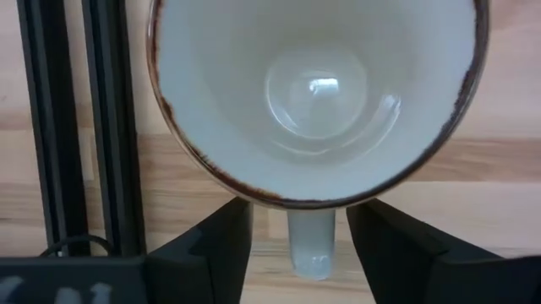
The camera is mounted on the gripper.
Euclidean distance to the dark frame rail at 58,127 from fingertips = 20.0 centimeters.
